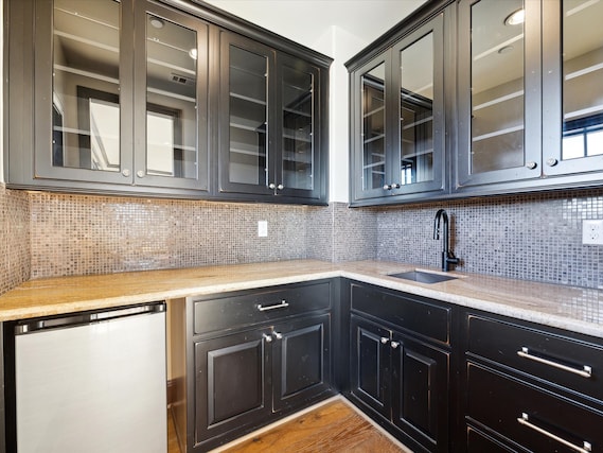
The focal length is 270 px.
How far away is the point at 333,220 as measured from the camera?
2.12 metres

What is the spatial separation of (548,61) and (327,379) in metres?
1.98

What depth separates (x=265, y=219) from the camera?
220 cm

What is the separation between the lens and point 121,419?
1.08 meters

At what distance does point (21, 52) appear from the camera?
1.18m

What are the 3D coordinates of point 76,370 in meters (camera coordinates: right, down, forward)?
(-0.84, 0.54, 0.99)

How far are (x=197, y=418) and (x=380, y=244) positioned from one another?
1745 millimetres

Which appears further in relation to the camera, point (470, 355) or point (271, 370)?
point (271, 370)

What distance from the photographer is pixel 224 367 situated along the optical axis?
4.48ft

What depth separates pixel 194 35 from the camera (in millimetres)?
1586

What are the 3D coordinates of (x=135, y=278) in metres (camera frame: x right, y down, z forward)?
(-0.91, 0.28, 1.46)

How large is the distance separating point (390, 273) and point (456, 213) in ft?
2.00

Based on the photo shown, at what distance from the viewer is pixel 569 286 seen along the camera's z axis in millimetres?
1351

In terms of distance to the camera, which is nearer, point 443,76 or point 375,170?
point 443,76

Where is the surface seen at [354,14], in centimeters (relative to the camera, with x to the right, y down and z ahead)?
(38, -152, 196)

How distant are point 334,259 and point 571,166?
1383 millimetres

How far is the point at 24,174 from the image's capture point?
1176 millimetres

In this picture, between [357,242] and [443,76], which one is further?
[357,242]

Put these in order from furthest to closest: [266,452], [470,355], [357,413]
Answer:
[357,413] → [266,452] → [470,355]

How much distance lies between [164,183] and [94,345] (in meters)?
0.84

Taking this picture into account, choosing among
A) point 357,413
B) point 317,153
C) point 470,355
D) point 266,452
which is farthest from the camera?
point 317,153

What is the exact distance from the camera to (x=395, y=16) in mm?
1973

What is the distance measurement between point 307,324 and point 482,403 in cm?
89
